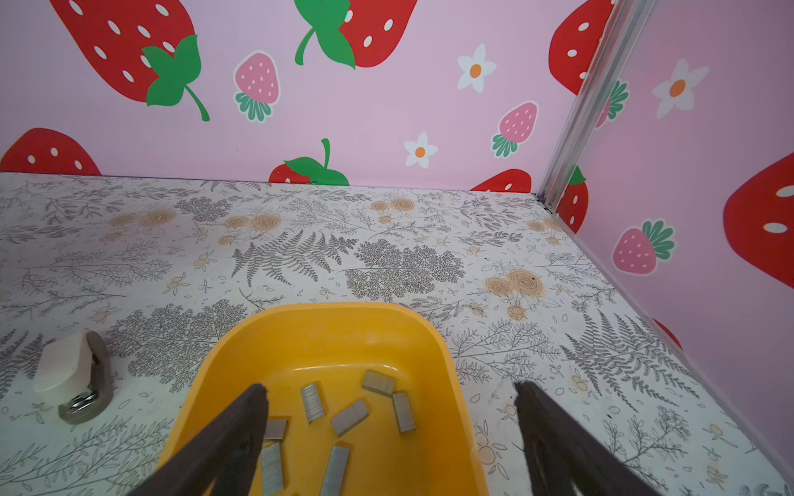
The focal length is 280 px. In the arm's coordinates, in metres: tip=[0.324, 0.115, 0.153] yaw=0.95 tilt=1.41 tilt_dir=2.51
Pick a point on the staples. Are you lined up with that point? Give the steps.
Staples: at (350, 416)
Going straight down, the gripper lands: below the picture
Offset right in the picture ≈ -0.022 m
Offset up in the picture ≈ 0.055 m
Picture right, in the arm's axes = (cos(yaw), sin(yaw)) = (cos(0.95), sin(0.95)) = (0.582, 0.813)
Picture up, in the arm's axes = (-sin(yaw), cos(yaw)) = (-0.813, 0.582)
Move = offset right × picture right + offset up × picture up = -0.022 × (0.582, 0.813) + 0.055 × (-0.813, 0.582) = (-0.058, 0.014) m
Target = tip + move = (0.324, 0.115) + (-0.058, 0.014) = (0.266, 0.129) m
Length of the move = √((-0.058)² + 0.014²) = 0.060 m
Lined up (within 0.02 m)? 0.060 ≥ 0.02, so no
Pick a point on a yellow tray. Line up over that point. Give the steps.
Yellow tray: at (327, 317)
Going straight down, the gripper lands: below the picture
Offset right in the picture ≈ -0.044 m
Offset up in the picture ≈ 0.101 m
Picture right, in the arm's axes = (cos(yaw), sin(yaw)) = (cos(0.95), sin(0.95)) = (0.582, 0.813)
Picture up, in the arm's axes = (-sin(yaw), cos(yaw)) = (-0.813, 0.582)
Move = offset right × picture right + offset up × picture up = -0.044 × (0.582, 0.813) + 0.101 × (-0.813, 0.582) = (-0.108, 0.023) m
Target = tip + move = (0.324, 0.115) + (-0.108, 0.023) = (0.216, 0.138) m
Length of the move = √((-0.108)² + 0.023²) = 0.110 m
Lined up before the move (within 0.02 m)? 0.110 ≥ 0.02, so no
